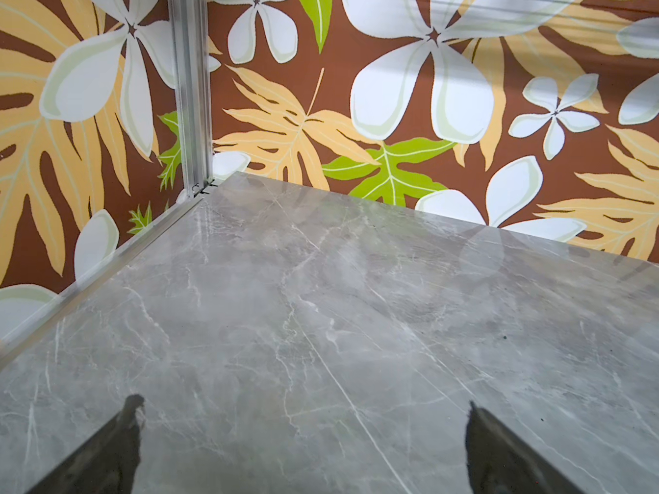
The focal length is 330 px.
Comparing how far the spot at (264, 423) and the spot at (595, 431) are from the camera, the farther is the spot at (595, 431).
The spot at (441, 337) appears at a camera distance of 12.4 inches.
From the spot at (595, 431) to the spot at (264, 423) it is 9.6 inches.
Measured from the camera, the closer of the spot at (391, 190) and the spot at (603, 452) is the spot at (603, 452).
Measured from the camera, the spot at (587, 466) is 9.5 inches away.
